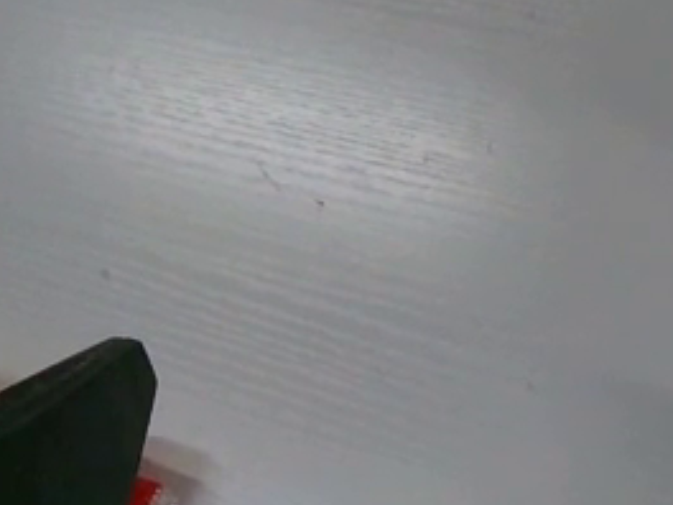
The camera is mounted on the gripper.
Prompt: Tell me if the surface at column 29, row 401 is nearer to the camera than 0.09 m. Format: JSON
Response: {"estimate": false}

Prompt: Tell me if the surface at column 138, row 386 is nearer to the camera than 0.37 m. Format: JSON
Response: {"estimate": true}

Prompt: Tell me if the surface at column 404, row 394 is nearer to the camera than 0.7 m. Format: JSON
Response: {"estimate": true}

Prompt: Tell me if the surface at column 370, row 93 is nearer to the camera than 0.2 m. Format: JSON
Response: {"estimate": false}

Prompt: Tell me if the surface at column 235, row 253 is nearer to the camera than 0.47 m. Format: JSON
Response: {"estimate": true}

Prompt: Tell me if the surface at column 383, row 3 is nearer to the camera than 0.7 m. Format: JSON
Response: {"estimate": true}

